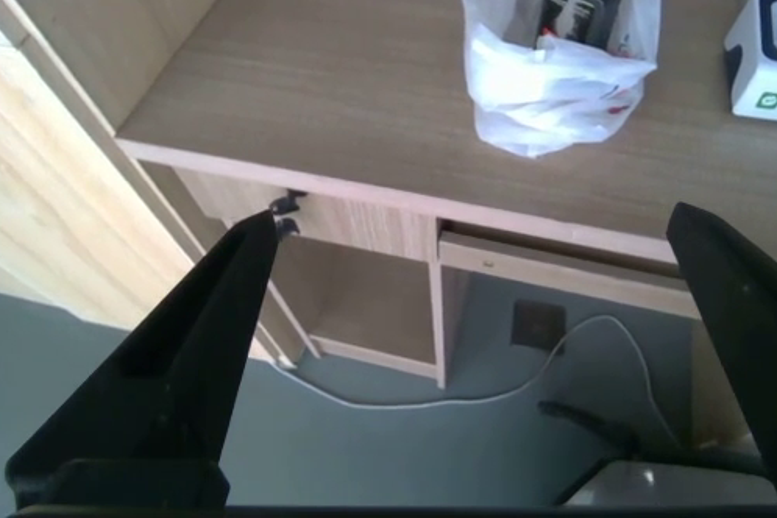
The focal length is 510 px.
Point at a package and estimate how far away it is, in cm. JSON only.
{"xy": [556, 89], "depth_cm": 38.8}
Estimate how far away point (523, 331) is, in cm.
100.8
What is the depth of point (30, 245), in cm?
72.4
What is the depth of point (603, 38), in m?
0.422
